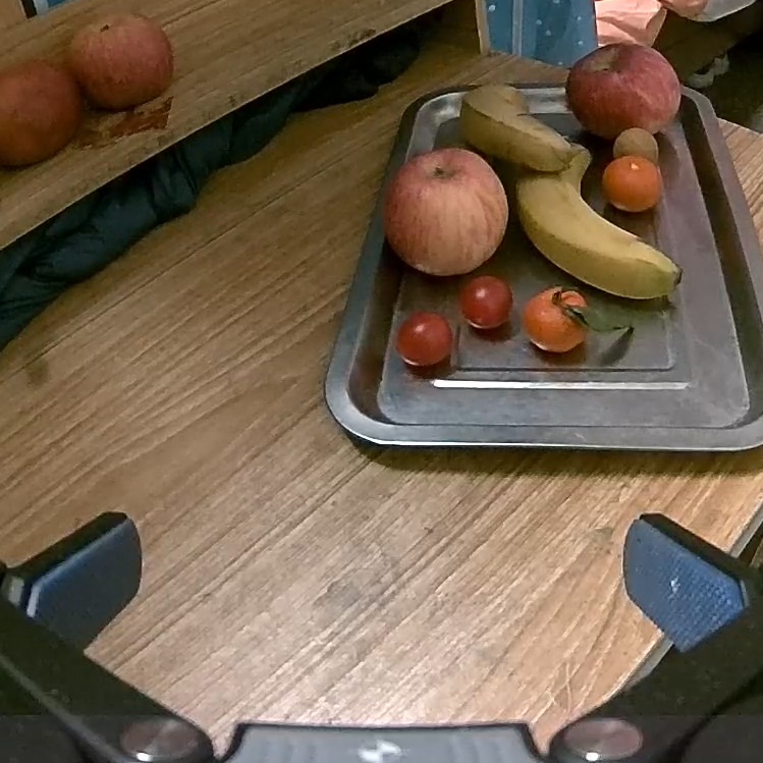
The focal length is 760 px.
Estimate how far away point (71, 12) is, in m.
0.437
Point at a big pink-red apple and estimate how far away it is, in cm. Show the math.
Position in the image: (445, 199)
Endpoints: (384, 211), (508, 211)
Size in the image = 508 - 384 = 124 px
Physical size ≈ 6.1 cm
Depth = focal length · physical size / size in the image = 760 · 6.1 / 124 = 37.4 cm
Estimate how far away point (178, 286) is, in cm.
41.7
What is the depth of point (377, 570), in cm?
27.4
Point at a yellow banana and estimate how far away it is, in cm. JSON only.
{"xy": [576, 240], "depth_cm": 35.1}
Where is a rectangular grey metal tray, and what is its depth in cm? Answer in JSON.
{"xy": [706, 378], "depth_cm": 31.2}
